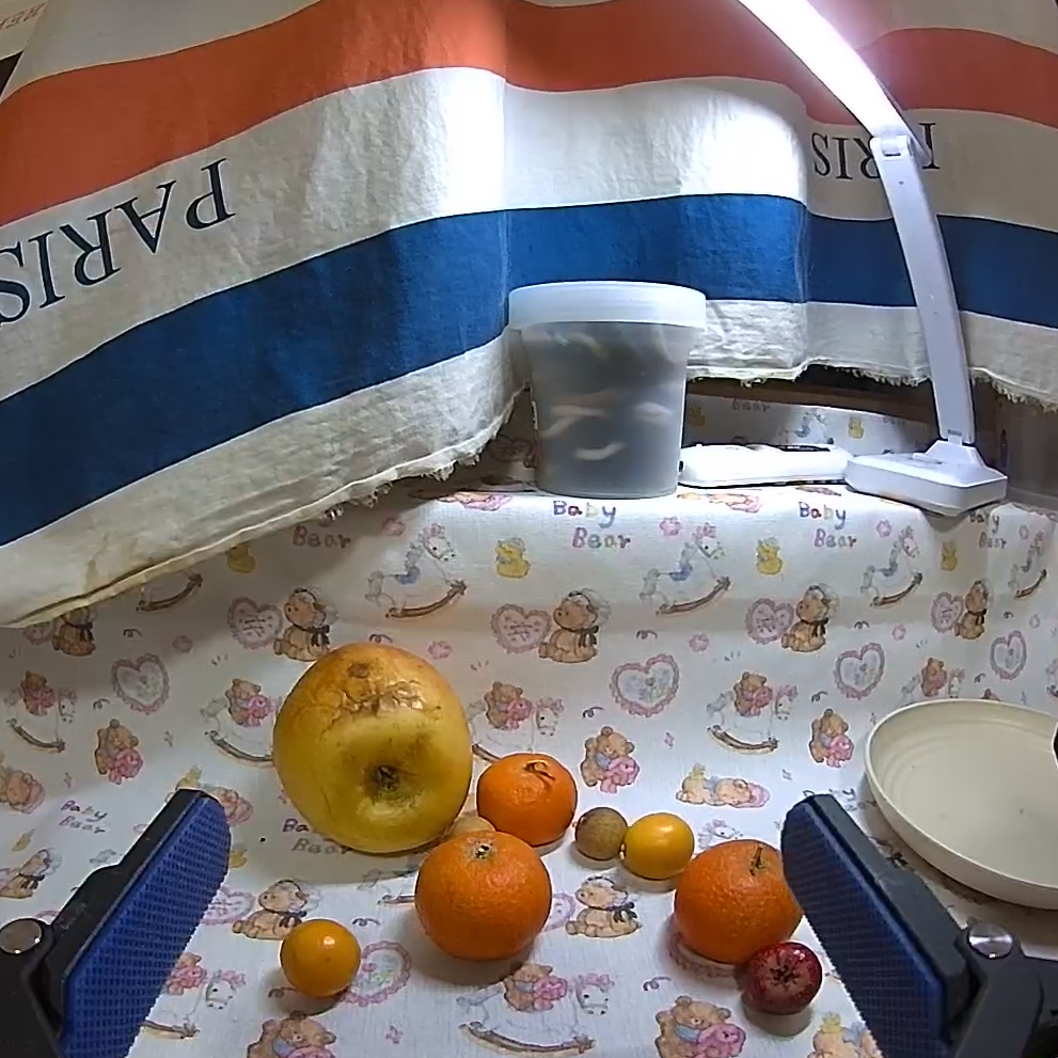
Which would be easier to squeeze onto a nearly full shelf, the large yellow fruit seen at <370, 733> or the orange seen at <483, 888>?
the orange
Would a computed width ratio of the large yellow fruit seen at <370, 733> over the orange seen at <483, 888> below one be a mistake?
yes
